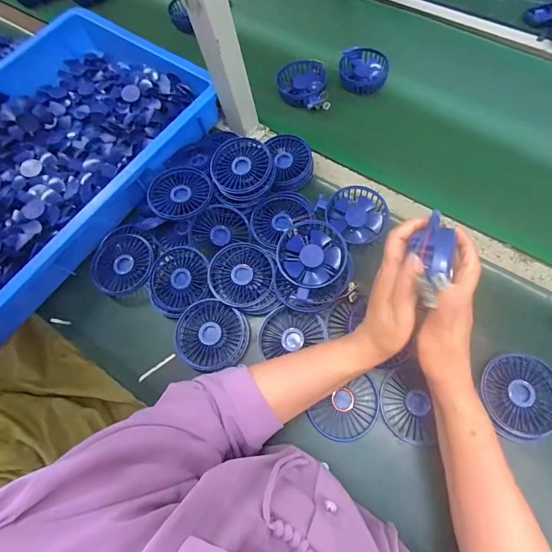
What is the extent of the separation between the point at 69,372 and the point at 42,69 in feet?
3.030

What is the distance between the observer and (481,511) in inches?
13.19

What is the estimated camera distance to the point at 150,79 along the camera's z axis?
0.599 m

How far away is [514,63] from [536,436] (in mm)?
575

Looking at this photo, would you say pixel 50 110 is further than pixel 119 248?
Yes

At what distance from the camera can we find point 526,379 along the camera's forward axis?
0.415m

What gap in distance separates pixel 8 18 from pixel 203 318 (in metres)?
0.757

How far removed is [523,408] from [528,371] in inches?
1.69

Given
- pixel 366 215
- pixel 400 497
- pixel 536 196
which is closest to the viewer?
pixel 400 497

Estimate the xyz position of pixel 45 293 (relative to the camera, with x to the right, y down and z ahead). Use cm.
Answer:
(-31.3, 2.1, 52.6)

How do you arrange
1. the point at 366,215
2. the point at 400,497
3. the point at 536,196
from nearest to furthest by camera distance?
the point at 400,497
the point at 366,215
the point at 536,196

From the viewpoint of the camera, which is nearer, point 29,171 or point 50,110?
point 29,171

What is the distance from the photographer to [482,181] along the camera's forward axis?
2.107 ft

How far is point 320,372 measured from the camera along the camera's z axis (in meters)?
0.374

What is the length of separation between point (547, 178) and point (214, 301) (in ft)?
1.937

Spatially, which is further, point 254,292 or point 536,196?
point 536,196

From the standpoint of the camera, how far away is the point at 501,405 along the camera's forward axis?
41.7cm

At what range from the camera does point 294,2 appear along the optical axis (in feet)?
2.413

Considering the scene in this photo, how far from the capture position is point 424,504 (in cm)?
41.1

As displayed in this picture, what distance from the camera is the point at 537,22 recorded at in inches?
23.94

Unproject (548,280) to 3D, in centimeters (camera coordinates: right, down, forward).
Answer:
(36.0, 0.4, 45.5)

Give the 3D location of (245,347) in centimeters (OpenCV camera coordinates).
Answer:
(-3.8, 9.1, 49.0)

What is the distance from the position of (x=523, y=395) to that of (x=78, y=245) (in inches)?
23.31
